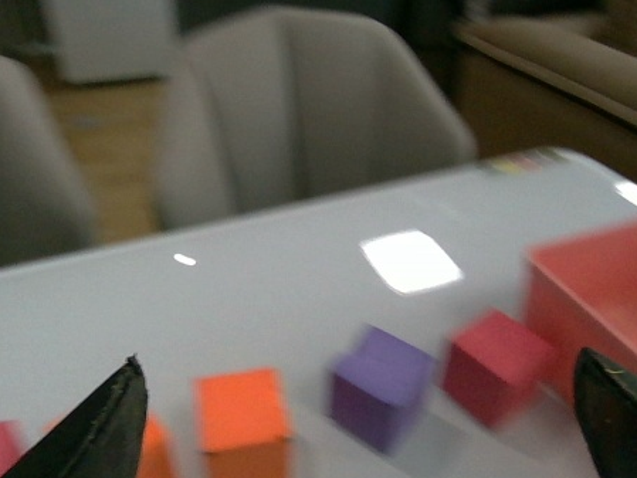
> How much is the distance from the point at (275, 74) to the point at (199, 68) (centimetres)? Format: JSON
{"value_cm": 12.0}
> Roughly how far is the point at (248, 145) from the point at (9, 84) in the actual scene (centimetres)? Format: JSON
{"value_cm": 32.8}
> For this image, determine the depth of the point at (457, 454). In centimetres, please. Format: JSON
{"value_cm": 43.9}
